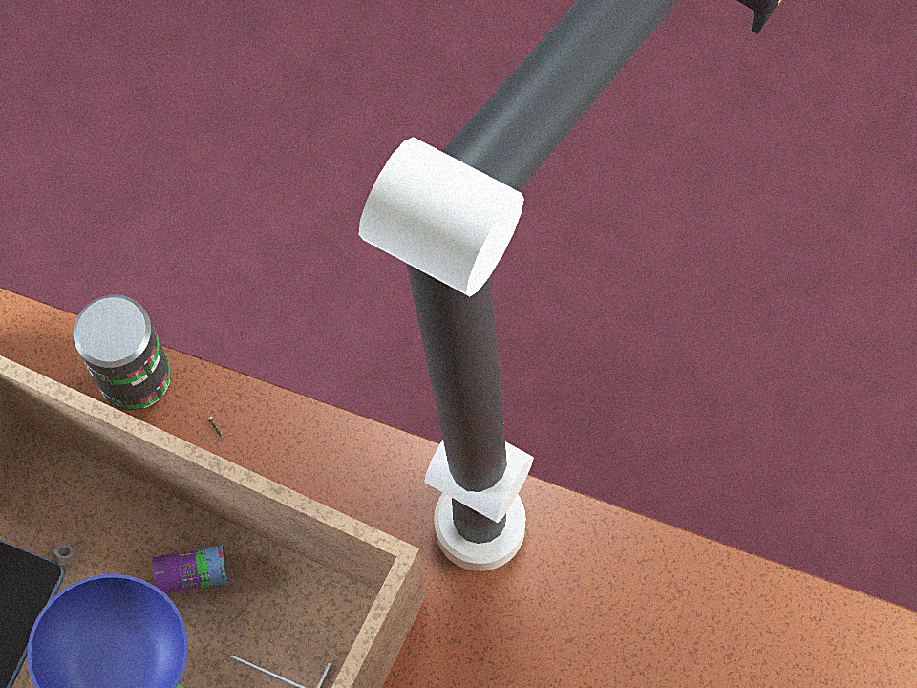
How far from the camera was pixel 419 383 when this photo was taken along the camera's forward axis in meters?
2.553

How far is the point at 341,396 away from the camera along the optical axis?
254.9 cm

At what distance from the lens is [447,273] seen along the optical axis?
1.033 metres

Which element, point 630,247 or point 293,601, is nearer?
point 293,601

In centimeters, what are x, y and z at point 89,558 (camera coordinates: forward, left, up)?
(175.0, 32.2, -18.7)

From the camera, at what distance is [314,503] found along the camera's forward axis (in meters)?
1.591

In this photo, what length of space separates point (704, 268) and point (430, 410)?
1.321ft

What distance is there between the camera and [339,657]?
171.6cm

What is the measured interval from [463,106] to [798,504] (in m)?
0.690

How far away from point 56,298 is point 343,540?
1.098 metres

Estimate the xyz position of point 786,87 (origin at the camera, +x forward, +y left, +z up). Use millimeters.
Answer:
(2690, -440, 344)

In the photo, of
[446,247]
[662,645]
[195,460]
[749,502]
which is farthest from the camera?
[749,502]

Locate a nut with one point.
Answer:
(64, 550)

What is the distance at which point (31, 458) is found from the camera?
5.846ft

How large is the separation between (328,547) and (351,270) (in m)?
0.981

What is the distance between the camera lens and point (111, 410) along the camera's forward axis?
1.620m

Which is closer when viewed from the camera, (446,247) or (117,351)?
(446,247)

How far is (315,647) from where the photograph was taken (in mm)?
1720
